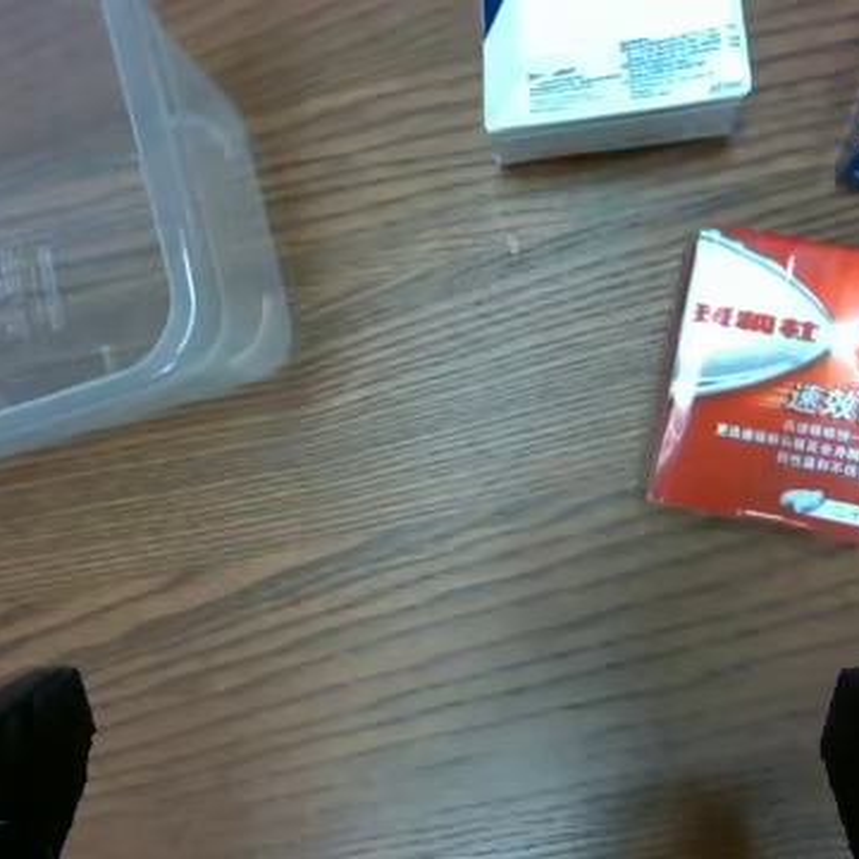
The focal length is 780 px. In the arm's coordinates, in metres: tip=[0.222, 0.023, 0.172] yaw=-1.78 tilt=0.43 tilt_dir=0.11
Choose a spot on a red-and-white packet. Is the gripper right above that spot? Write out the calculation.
Red-and-white packet: pixel (805, 311)
Where the gripper would land: (522, 514)
Offset right in the image ≈ 0.087 m
Offset up in the image ≈ 0.068 m
Image right, in the arm's axes = (cos(yaw), sin(yaw)) = (cos(-1.78), sin(-1.78)) = (-0.208, -0.978)
Image up, in the arm's axes = (-sin(yaw), cos(yaw)) = (0.978, -0.208)
Move = offset right × image right + offset up × image up = 0.087 × (-0.208, -0.978) + 0.068 × (0.978, -0.208) = (0.048, -0.099) m
New position = tip + move = (0.222, 0.023) + (0.048, -0.099) = (0.270, -0.076) m
Distance to move = √(0.048² + (-0.099)²) = 0.110 m
Lined up (within 0.02 m)? 0.110 ≥ 0.02, so no
